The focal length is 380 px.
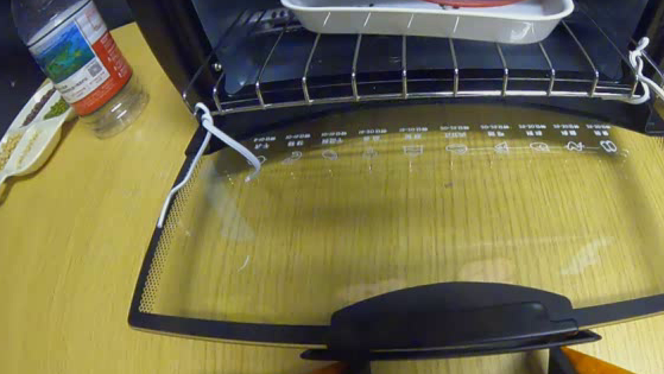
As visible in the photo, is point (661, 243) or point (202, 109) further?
point (202, 109)

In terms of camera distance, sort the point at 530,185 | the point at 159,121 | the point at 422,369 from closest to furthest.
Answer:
the point at 422,369, the point at 530,185, the point at 159,121

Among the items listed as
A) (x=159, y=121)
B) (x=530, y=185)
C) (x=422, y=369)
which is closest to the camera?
(x=422, y=369)

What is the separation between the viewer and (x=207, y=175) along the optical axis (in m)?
0.245

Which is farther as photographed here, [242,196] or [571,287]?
[242,196]

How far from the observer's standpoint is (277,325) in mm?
168

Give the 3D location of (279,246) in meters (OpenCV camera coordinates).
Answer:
(-0.029, 0.035, 0.198)

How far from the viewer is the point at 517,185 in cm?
19.1

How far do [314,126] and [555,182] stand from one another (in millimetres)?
157

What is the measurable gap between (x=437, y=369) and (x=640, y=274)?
0.377ft

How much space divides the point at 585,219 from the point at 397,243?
0.101 metres

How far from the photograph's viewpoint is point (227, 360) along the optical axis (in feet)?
0.534

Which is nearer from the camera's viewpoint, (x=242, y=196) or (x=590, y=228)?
(x=590, y=228)

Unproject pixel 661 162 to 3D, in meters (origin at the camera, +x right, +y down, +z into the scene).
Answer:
(0.208, -0.021, 0.179)

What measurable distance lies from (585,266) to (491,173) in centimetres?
7.9

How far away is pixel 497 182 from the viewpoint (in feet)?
0.641

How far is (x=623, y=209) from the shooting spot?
0.540ft

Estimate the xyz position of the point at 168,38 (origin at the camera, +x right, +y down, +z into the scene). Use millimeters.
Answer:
(-100, -92, 185)

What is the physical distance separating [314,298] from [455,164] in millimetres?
115

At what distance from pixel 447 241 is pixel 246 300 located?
107mm

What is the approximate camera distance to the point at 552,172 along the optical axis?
0.191 metres

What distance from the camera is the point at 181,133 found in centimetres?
28.3

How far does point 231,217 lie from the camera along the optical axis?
218 mm
